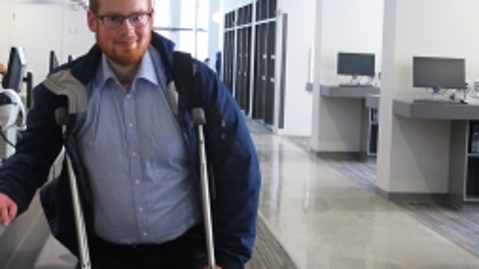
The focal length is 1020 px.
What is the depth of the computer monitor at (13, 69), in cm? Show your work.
Opposite edges: (20, 47), (9, 89)
Real size: about 31.1 cm
Apparent size = sqrt((20 - 9)^2 + (89 - 47)^2) = 43 px
Distance from the camera = focal length * real size / apparent size = 1020 * 31.1 / 43 = 737.7 cm
